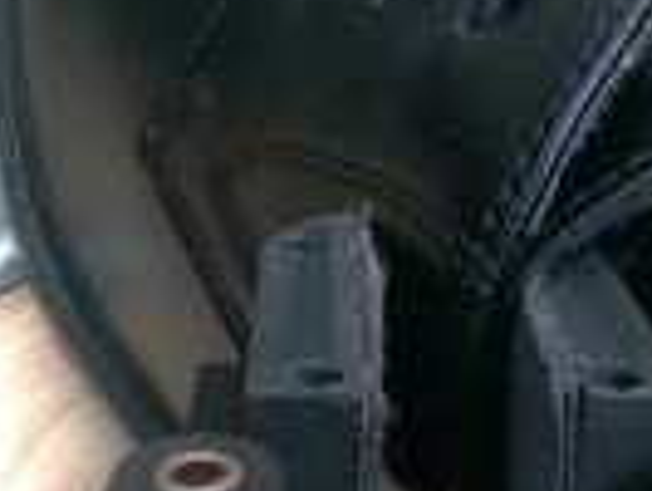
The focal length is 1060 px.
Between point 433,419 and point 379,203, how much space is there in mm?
21

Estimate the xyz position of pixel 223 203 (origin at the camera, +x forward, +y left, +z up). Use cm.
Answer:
(12.9, 1.3, 0.5)

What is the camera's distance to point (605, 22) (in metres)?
0.092

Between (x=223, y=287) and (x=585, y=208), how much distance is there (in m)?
0.055

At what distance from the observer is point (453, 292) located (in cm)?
9.0

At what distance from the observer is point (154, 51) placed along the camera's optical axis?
0.481 ft

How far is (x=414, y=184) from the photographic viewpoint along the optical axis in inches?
3.77

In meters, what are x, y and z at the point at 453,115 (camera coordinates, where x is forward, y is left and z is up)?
(0.095, -0.011, 0.012)

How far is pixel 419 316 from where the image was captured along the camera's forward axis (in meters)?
0.094

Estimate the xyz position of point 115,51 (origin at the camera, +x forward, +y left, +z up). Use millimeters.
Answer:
(160, 32, 29)

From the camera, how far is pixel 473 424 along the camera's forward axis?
89 mm

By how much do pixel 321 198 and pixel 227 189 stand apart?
0.023m

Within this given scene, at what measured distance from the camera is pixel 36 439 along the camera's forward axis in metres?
0.181

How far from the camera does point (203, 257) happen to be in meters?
0.136

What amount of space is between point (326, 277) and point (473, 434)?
0.018m

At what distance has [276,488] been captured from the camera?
7.1 centimetres
